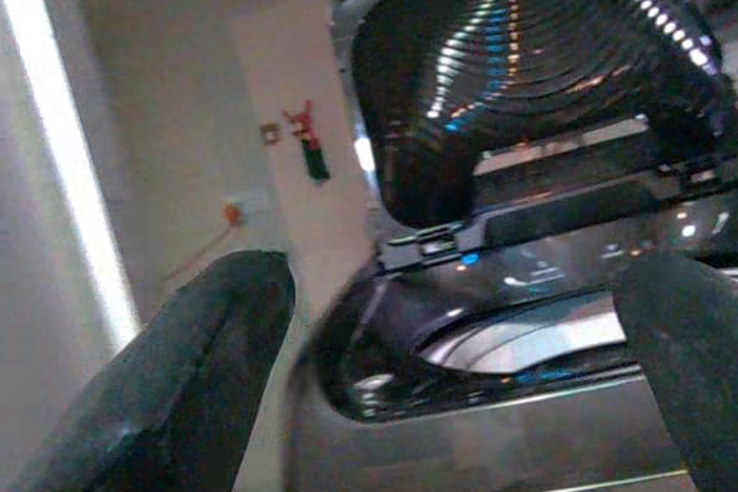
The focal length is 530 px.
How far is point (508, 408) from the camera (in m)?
0.302
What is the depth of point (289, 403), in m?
0.354
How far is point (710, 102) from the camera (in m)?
0.645
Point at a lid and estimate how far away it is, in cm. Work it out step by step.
Position in the image: (528, 36)
Opposite edges: (353, 119), (712, 34)
Size in pixels = √((712 − 353)² + (119 − 34)²) = 369 px
Real size ≈ 46.2 cm
Distance = focal length × real size / size in pixels = 530 × 46.2 / 369 = 66.4 cm
